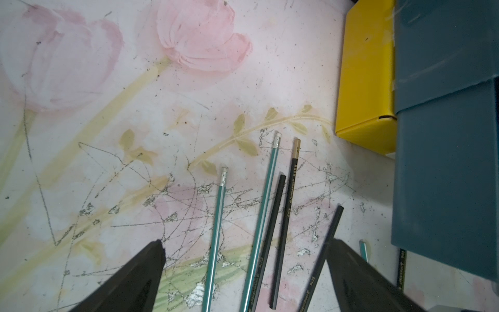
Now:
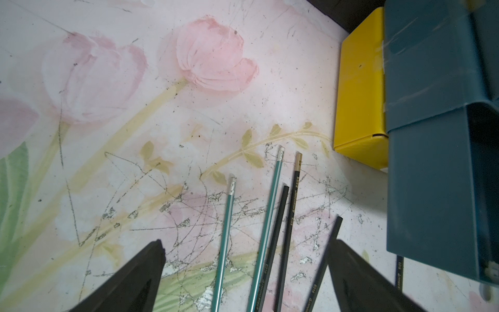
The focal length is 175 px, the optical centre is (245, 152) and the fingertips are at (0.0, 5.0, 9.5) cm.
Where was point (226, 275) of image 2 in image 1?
[218, 270]
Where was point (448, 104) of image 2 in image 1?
[472, 78]
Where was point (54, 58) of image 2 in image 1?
[13, 36]
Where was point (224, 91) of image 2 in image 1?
[213, 71]
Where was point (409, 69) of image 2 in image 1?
[424, 39]
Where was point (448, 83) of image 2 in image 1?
[473, 51]
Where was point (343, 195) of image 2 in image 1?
[344, 183]
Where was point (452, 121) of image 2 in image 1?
[475, 98]
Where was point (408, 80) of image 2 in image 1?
[423, 52]
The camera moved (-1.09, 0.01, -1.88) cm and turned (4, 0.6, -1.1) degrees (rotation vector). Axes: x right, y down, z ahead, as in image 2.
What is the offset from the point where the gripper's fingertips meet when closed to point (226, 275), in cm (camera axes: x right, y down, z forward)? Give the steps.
Match in image 1: (218, 270)
Lens distortion: small
Corrected for the turn = (218, 270) rotated by (-4, -0.6, 1.1) degrees = (212, 288)
Disparity in x = 212 - 226 = -14 px
Pixels from centre = 212 - 245 = -33 px
Depth = (focal length * move right - pixels from centre * move ahead) / disparity = (175 * (-1.09) - (-33) * (-1.88)) / (-14) = (-190.75 - 62.04) / (-14) = -252.79 / (-14) = 18.1 cm
Right of the camera ~ -2.0 cm
Down from the camera ~ 11.9 cm
Offset = (right, down, depth) - fingertips = (-2.0, 11.9, 18.1) - (0.0, 5.0, 9.5) = (-2.0, 6.9, 8.6) cm
Between the fingers? no
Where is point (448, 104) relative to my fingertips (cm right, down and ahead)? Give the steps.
Match in image 1: (472, 78)
Lens distortion: small
Corrected for the turn = (472, 78) rotated by (-4, -0.6, 1.1) degrees = (463, 97)
Disparity in x = 463 - 448 = 15 px
Pixels from centre = 463 - 245 = 218 px
Depth = (focal length * move right - pixels from centre * move ahead) / disparity = (175 * (-1.09) - 218 * (-1.88)) / 15 = (-190.75 - (-409.84)) / 15 = 219.09 / 15 = 14.6 cm
Right of the camera ~ 17.0 cm
Down from the camera ~ -3.7 cm
Offset = (right, down, depth) - fingertips = (17.0, -3.7, 14.6) - (0.0, 5.0, 9.5) = (17.0, -8.7, 5.1) cm
Between the fingers? no
